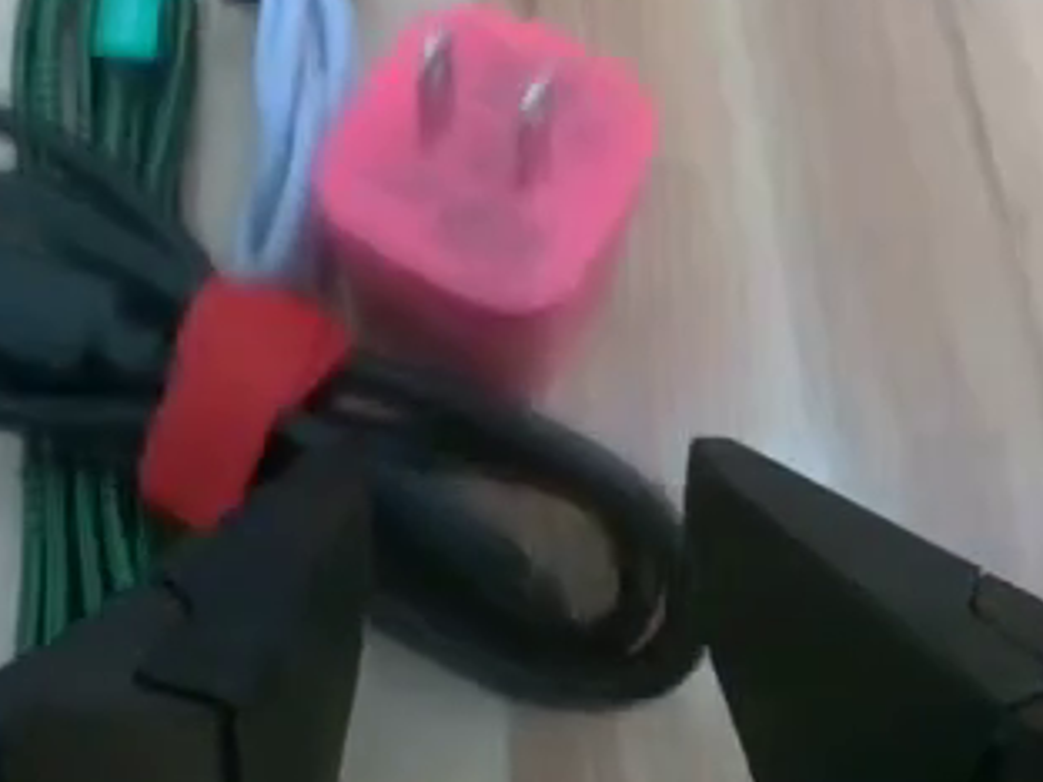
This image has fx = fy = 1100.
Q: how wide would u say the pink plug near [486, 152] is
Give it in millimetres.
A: approx. 36 millimetres
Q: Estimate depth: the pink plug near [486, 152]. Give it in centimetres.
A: approx. 13 centimetres
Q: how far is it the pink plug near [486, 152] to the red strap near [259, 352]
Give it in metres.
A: approx. 0.04 metres
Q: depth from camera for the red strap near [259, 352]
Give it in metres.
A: approx. 0.13 metres
